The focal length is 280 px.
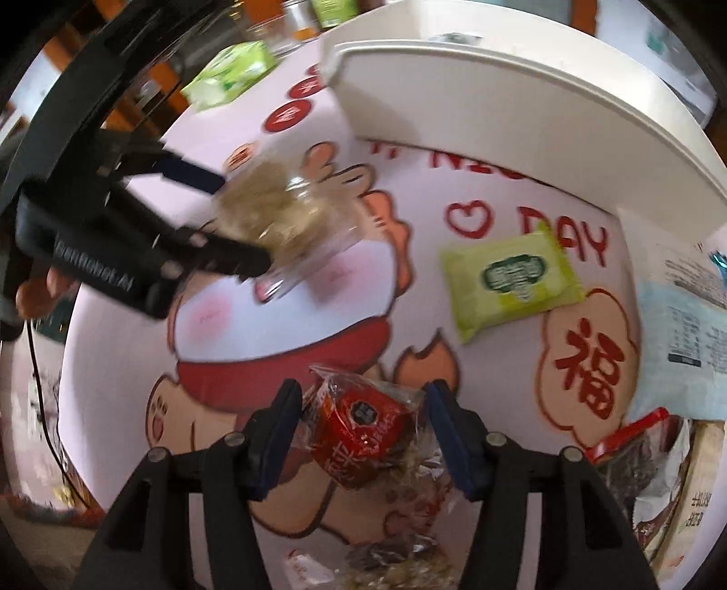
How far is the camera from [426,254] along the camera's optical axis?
14.4 centimetres

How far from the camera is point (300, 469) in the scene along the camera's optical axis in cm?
12.3

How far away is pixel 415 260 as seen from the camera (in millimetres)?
145

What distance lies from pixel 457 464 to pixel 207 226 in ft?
0.74

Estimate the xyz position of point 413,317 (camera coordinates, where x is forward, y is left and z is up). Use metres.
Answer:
(0.136, -0.024, -0.002)

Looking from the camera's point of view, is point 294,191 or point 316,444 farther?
point 294,191

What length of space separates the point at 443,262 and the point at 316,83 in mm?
278

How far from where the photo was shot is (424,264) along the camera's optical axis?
0.14m

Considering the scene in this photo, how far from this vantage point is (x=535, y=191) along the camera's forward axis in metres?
0.14

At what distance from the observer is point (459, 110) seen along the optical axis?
0.400 feet

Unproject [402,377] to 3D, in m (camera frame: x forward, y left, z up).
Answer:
(0.128, -0.018, -0.031)

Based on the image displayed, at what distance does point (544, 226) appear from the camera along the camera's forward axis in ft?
0.40

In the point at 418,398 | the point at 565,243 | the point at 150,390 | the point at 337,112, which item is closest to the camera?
the point at 418,398

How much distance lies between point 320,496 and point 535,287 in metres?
0.15

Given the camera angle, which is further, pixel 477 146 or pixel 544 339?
pixel 477 146

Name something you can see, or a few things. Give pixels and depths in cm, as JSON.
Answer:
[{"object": "small red packet", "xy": [364, 418], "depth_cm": 9.4}]

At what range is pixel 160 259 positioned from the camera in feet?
0.25
